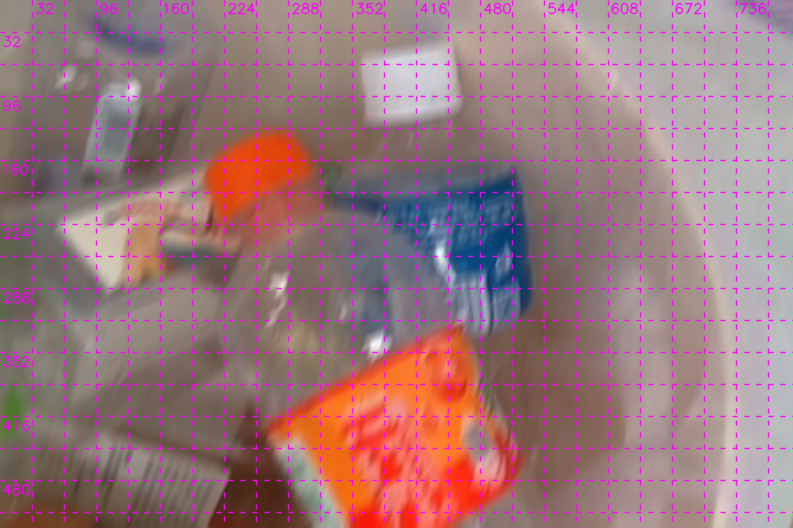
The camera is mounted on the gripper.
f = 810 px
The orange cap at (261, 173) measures 16 mm across.
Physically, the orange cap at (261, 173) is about 28 mm in length.
